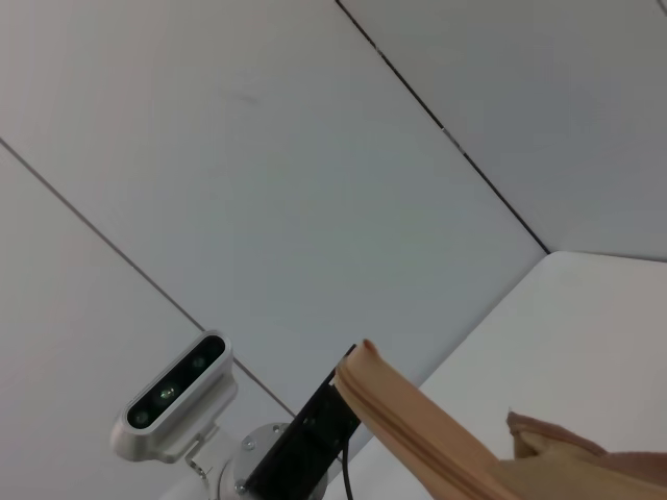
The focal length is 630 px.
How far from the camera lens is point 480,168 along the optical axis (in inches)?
31.87

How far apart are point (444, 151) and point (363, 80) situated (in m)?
0.139

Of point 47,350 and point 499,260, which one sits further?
point 499,260

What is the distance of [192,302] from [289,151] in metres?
0.218

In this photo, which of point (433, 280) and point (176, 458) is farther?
point (433, 280)

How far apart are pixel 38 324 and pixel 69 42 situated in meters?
0.320

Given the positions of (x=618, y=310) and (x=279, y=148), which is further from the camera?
(x=279, y=148)

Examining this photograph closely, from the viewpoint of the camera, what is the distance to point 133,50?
28.54 inches

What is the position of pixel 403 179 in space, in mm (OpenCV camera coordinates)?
(81, -93, 809)

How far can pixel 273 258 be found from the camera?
0.780 metres

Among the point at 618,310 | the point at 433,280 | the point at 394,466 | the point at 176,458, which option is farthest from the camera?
the point at 433,280

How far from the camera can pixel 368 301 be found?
811 millimetres

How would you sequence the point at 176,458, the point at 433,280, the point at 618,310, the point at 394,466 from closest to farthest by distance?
the point at 176,458 → the point at 618,310 → the point at 394,466 → the point at 433,280

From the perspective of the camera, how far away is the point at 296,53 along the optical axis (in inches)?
30.15

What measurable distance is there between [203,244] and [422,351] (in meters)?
0.316

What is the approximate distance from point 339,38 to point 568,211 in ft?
1.126

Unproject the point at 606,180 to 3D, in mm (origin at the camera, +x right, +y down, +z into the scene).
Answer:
(259, -69, 621)

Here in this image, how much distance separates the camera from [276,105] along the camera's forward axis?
2.511ft

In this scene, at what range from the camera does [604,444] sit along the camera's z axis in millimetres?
519

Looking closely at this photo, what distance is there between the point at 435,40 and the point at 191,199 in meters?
0.332

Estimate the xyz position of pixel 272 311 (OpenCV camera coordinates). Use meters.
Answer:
(-0.085, 0.075, 0.785)

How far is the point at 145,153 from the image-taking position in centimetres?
73.7

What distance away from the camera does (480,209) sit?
0.834 m
